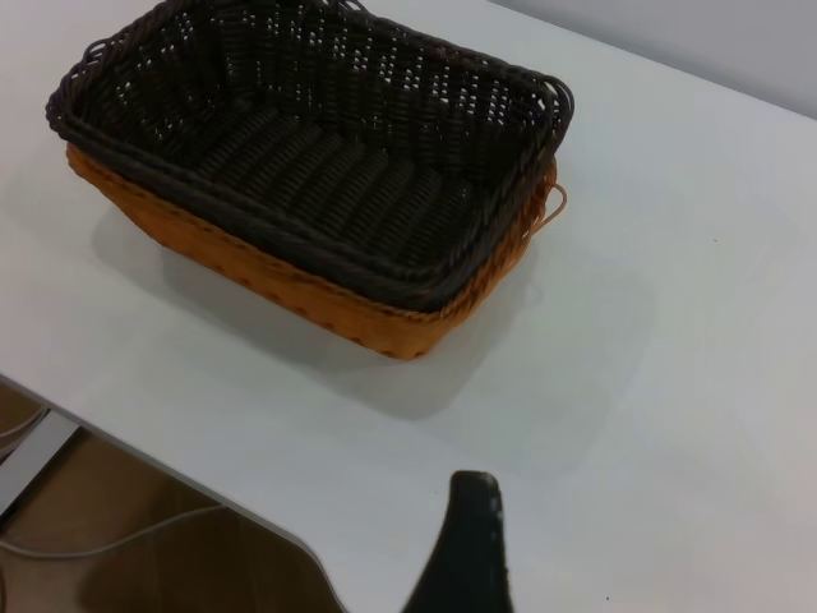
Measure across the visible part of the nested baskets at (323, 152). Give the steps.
Actual size ≈ 31.9 cm
Edges: (87, 49), (529, 242)
Size in the image = sqrt((529 - 87)^2 + (242 - 49)^2) = 482 px
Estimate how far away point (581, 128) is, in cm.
69.9
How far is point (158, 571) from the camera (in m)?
1.209
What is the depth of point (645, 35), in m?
0.771
